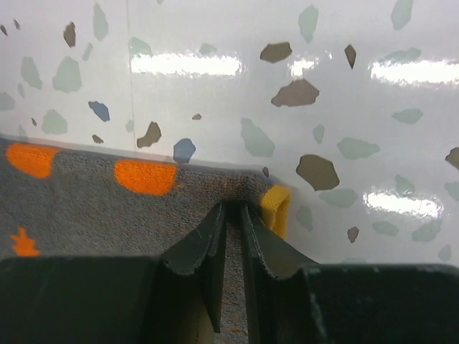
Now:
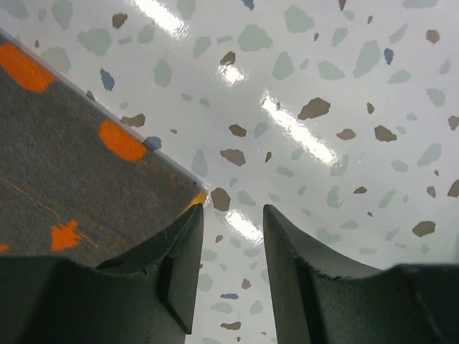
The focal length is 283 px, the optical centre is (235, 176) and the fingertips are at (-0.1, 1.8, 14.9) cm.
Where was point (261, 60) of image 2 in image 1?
out of view
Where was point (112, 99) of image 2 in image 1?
[116, 128]
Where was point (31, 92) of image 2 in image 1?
[46, 178]
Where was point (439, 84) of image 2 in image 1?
out of view
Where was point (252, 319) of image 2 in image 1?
out of view
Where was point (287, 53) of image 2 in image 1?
out of view
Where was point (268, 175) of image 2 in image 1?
[372, 86]
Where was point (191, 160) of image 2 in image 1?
[242, 141]
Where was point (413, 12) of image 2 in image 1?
out of view
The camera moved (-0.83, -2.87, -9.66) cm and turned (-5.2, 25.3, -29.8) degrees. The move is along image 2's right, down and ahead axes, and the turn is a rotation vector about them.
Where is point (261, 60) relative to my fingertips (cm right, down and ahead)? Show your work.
In image 1: out of view, so can't triangulate
Depth by eye ≈ 20.4 cm
Right of the camera = (x − centre x) × depth / focal length = (261 − 235) × 20.4 / 283 = 1.9 cm
Down from the camera = (y − centre y) × depth / focal length = (60 − 176) × 20.4 / 283 = -8.4 cm
Offset = (right, down, depth) − fingertips = (1.9, -8.4, 20.4) − (-0.1, 1.8, 14.9) = (2.0, -10.2, 5.5) cm
Between the fingers? no
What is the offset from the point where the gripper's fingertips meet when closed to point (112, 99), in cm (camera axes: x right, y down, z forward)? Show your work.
In image 1: (116, 128)
Lens distortion: small
With the camera's turn undone = (116, 128) rotated by (5.2, -25.3, 29.8) degrees = (-9, -32)
Disparity in y = -32 − 99 = -131 px
Pixels from centre = -32 − 176 = -208 px
Depth = (focal length × move down − pixels from centre × move ahead) / disparity = (283 × (-2.87) − (-208) × (-9.66)) / (-131) = (-812.21 − 2009.28) / (-131) = -2821.49 / (-131) = 21.5 cm
Right of the camera = (x − centre x) × depth / focal length = (112 − 235) × 21.5 / 283 = -9.3 cm
Down from the camera = (y − centre y) × depth / focal length = (99 − 176) × 21.5 / 283 = -5.8 cm
Offset = (right, down, depth) − fingertips = (-9.3, -5.8, 21.5) − (-0.1, 1.8, 14.9) = (-9.2, -7.6, 6.6) cm
Between the fingers? no
